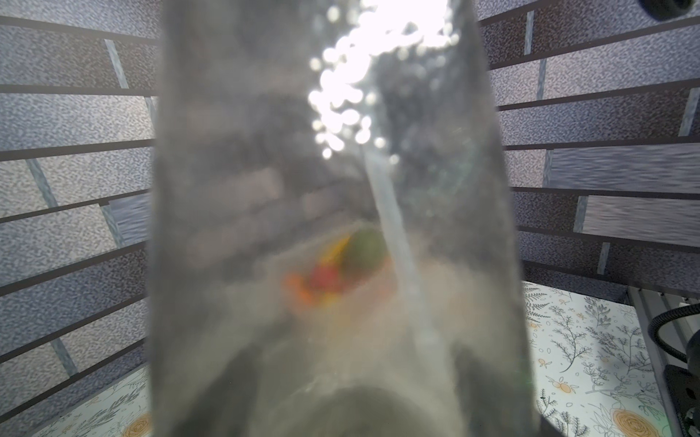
Q: Checking: how far is the point at (582, 129) from the point at (109, 122)? Answer in cm. Number only.
A: 89.4
Q: please estimate depth for the point at (632, 133)
Answer in cm. Number only.
A: 45.2
Q: Estimate the distance from the camera to the point at (579, 225). Answer in cm. Number only.
A: 53.6
Q: How far back from the lens is the point at (74, 64)? Answer in cm. Number only.
A: 39.9
